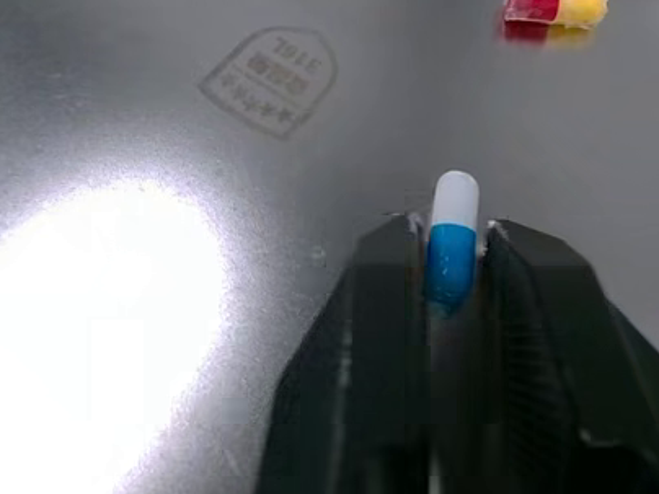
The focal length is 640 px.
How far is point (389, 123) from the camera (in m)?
0.114
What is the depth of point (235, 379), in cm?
9.2
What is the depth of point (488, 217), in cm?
10.7
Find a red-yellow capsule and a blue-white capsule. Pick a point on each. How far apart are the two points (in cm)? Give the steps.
Red-yellow capsule: pixel (557, 5), depth ≈ 12.2 cm
Blue-white capsule: pixel (451, 224), depth ≈ 10.1 cm
Difference across the image ≈ 4.7 cm
Depth difference = 12.2 - 10.1 = 2.1 cm
Straight-line distance = sqrt(difference across the image^2 + depth difference^2) = sqrt(4.7^2 + 2.1^2) = 5.1 cm
